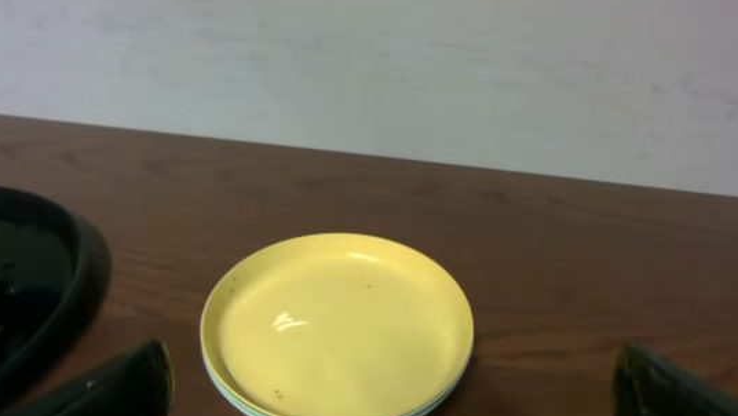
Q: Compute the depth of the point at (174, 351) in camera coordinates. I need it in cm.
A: Measured from the camera, the point at (174, 351) is 30.9 cm away.
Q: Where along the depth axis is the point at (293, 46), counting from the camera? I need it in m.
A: Measured from the camera, the point at (293, 46) is 0.569 m away.
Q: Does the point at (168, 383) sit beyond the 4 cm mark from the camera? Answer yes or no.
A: yes
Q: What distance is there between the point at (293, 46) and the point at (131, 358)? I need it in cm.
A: The real-world distance between the point at (293, 46) and the point at (131, 358) is approximately 53.9 cm.
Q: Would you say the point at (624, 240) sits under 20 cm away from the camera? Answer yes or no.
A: no
